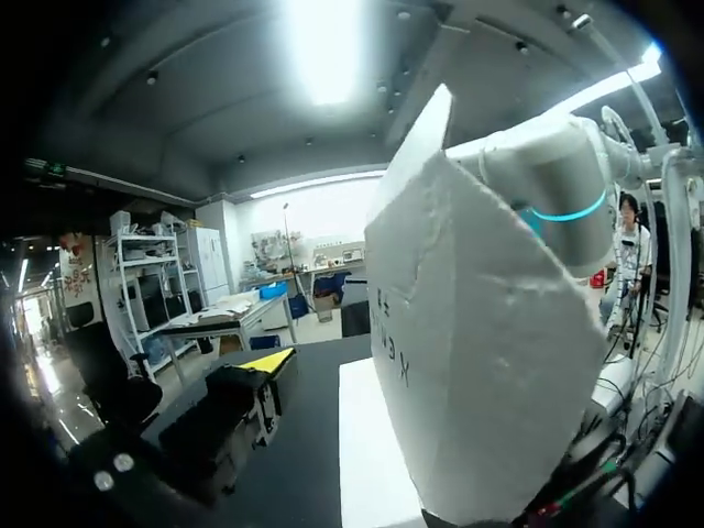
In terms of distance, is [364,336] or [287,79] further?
[287,79]

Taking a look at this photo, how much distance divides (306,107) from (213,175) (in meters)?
2.54

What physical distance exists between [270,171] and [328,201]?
1372 mm

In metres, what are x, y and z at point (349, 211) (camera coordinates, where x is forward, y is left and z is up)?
(4.603, 0.267, 1.235)

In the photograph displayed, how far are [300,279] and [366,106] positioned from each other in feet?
10.81

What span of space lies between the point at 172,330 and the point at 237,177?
3811mm

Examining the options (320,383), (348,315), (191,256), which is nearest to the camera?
(320,383)

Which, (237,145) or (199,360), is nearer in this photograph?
(199,360)

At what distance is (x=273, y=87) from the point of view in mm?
2065

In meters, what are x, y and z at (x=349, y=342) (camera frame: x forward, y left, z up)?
(0.672, 0.039, -0.211)

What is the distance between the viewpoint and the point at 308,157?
4.05 m

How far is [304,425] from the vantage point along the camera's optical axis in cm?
32.2

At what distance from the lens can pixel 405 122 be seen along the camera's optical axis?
10.200 feet

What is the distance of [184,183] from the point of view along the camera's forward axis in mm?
2817

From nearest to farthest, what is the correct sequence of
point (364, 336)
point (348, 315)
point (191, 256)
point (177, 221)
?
1. point (364, 336)
2. point (348, 315)
3. point (177, 221)
4. point (191, 256)

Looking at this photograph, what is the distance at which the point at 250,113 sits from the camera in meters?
2.47

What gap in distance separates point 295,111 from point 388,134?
5.635 feet

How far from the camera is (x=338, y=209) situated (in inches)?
180.50

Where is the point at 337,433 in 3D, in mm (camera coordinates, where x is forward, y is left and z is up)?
(294, 39, -251)

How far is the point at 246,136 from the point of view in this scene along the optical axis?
3047 millimetres

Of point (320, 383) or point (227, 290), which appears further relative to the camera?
point (227, 290)

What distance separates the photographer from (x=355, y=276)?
6.667ft

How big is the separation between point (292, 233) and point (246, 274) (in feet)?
4.04
